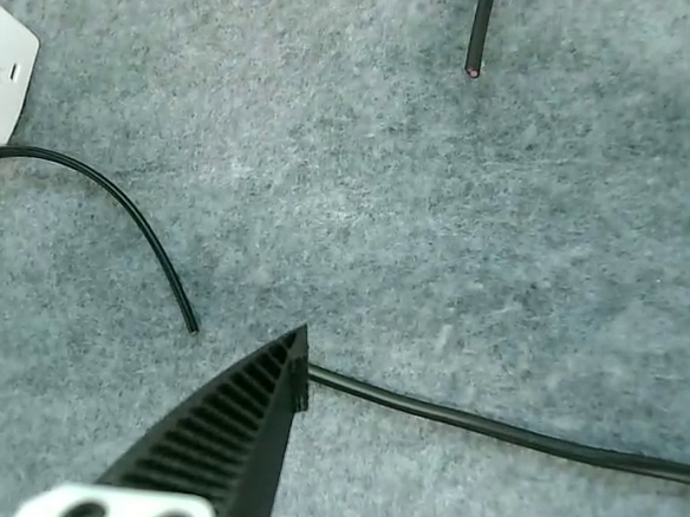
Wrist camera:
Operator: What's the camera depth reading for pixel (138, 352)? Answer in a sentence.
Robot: In camera coordinates, pixel (138, 352) has a depth of 18.9 centimeters.
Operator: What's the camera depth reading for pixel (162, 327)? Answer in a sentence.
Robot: In camera coordinates, pixel (162, 327) has a depth of 18.8 centimeters.
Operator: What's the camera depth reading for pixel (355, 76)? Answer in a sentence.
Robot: In camera coordinates, pixel (355, 76) has a depth of 18.6 centimeters.
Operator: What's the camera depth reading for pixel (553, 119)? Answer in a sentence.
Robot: In camera coordinates, pixel (553, 119) has a depth of 17.4 centimeters.
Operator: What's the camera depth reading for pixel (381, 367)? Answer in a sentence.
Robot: In camera coordinates, pixel (381, 367) has a depth of 17.3 centimeters.
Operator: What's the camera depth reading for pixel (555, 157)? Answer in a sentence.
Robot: In camera coordinates, pixel (555, 157) has a depth of 17.2 centimeters.
